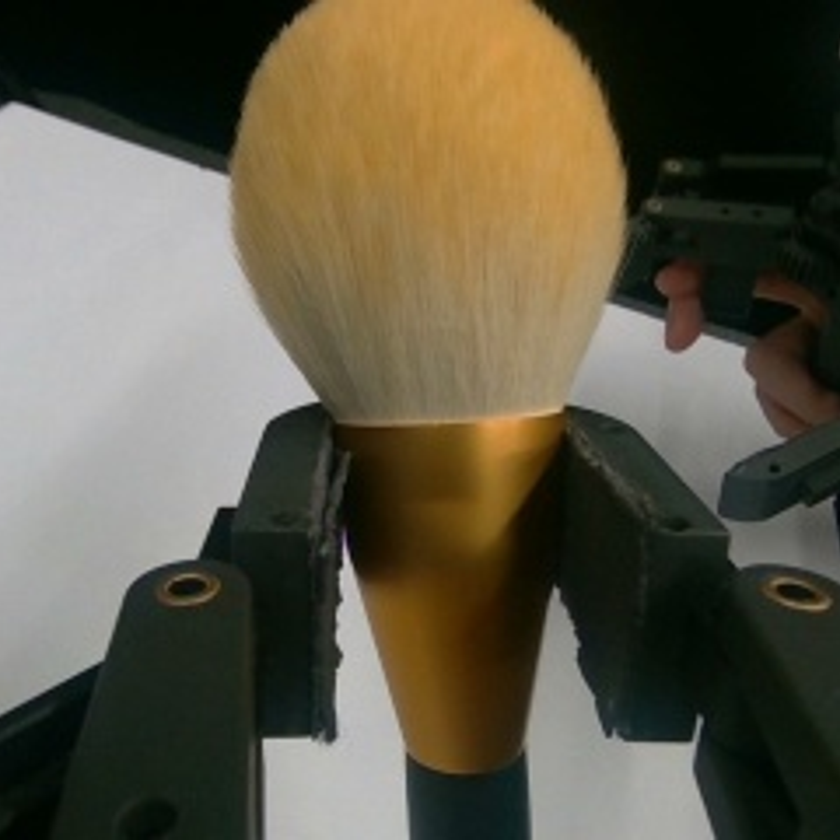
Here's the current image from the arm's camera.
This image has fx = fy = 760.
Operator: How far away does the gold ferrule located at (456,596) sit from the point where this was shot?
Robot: 8.4 cm
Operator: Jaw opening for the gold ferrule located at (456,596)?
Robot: 2.1 cm
